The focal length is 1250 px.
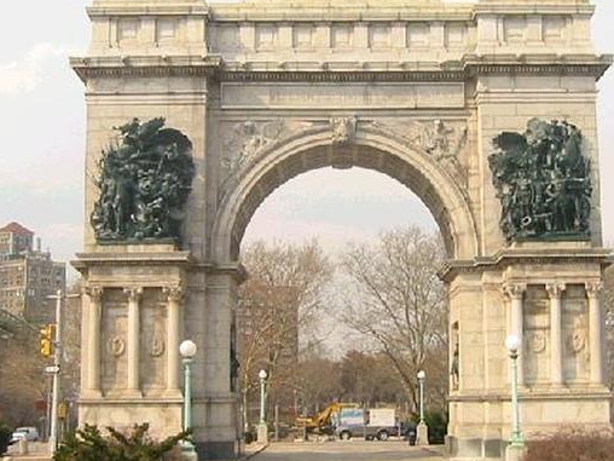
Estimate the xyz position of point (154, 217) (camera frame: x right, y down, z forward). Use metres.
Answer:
(-4.66, -0.41, 38.54)

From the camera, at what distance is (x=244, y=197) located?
40090 mm

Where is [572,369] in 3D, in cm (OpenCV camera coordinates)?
(805, 422, 3789)

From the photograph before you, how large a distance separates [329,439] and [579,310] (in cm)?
3919

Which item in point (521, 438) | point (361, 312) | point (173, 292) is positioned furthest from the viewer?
point (361, 312)

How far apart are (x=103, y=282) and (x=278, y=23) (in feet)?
33.5

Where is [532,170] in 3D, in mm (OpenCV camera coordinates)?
(6961, -1865, 38464)

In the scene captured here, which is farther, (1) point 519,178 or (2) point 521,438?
(1) point 519,178

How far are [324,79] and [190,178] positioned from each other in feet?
17.8

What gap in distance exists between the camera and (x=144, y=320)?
127ft

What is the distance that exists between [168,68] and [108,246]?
5988 mm

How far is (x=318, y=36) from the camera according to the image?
41058 millimetres

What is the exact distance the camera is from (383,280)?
72.4m

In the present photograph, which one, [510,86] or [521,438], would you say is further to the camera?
[510,86]

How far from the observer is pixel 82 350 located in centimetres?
3853

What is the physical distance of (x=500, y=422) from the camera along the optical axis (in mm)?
38314

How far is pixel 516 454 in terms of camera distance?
29.7m

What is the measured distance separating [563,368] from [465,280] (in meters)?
4.30

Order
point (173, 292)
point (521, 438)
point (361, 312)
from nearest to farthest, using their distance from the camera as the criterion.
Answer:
point (521, 438), point (173, 292), point (361, 312)

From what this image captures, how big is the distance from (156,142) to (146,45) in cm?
339

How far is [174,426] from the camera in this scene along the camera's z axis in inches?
1489

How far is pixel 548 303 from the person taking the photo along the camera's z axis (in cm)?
3793
